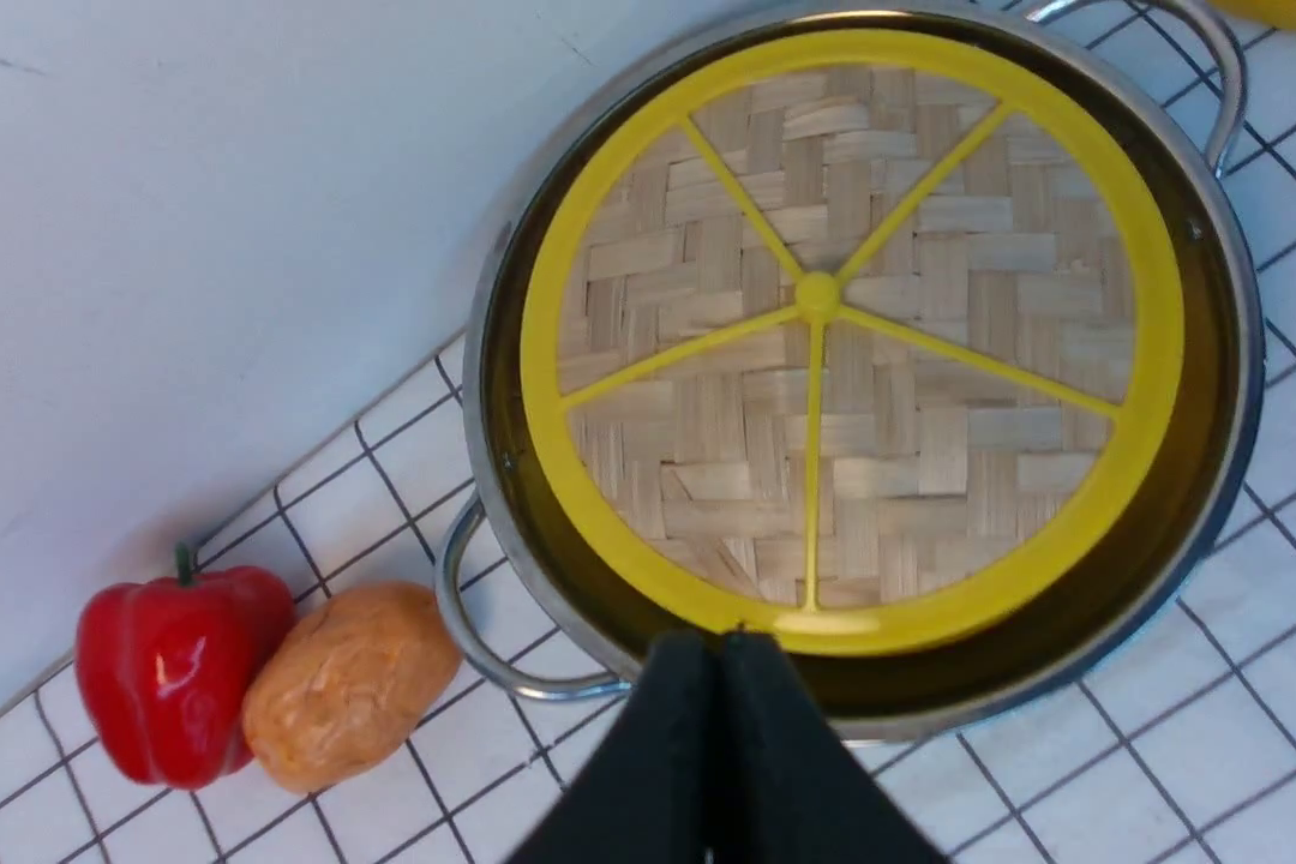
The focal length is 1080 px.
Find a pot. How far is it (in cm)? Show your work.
Pixel: (940, 667)
Edge pixels: (465, 370), (1261, 370)
Apparent size = 1261 - 465 = 796 px
True size ~ 27.6 cm
Distance from the camera = focal length * true size / apparent size = 1080 * 27.6 / 796 = 37.4 cm
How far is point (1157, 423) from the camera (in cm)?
33.1
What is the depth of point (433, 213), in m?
0.438
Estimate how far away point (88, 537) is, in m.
0.473
